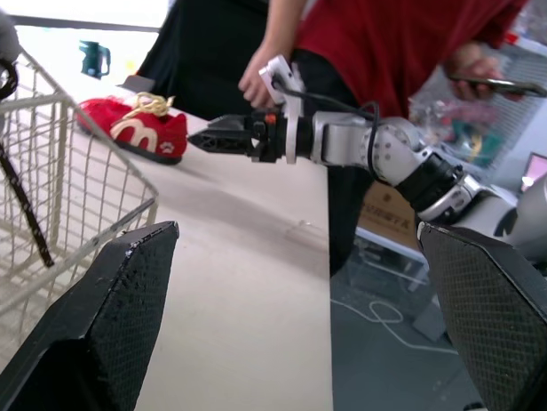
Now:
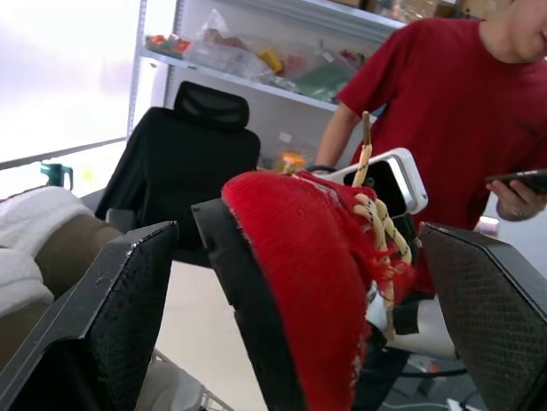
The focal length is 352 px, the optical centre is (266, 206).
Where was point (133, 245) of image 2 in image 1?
on the gripper
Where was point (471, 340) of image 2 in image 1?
on the gripper
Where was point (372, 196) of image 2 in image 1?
moved
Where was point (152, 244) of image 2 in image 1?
on the gripper
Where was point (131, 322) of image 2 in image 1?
on the gripper
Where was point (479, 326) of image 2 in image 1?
on the gripper
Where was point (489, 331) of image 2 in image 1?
on the gripper
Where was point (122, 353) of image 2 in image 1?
on the gripper
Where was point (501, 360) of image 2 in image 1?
on the gripper
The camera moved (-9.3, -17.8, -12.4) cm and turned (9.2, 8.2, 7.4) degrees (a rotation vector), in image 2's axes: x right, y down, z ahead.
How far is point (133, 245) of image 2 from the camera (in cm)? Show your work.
Same point in image 1: it moves with the camera, so can't triangulate
Estimated depth: about 7.7 cm
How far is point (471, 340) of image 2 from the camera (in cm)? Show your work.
Same point in image 1: it moves with the camera, so can't triangulate
Estimated depth: about 7.9 cm
